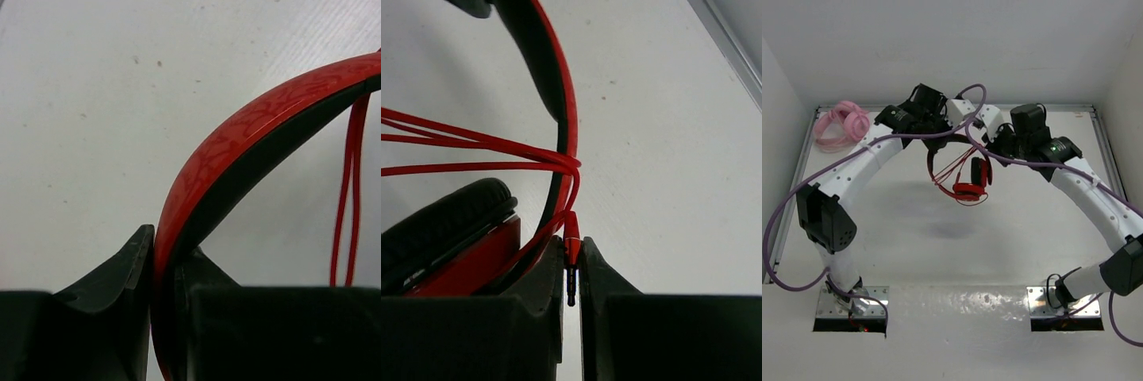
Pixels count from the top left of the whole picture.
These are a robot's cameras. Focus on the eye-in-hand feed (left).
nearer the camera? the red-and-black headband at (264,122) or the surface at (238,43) red-and-black headband at (264,122)
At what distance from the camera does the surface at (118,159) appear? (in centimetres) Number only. 39.7
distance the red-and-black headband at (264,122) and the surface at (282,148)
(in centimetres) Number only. 0.9
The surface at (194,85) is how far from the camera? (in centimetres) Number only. 36.7
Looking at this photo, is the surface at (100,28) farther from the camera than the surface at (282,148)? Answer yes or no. yes
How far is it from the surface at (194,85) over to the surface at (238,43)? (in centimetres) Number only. 6.0
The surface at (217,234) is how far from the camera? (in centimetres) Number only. 38.4
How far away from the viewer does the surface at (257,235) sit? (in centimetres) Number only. 37.5
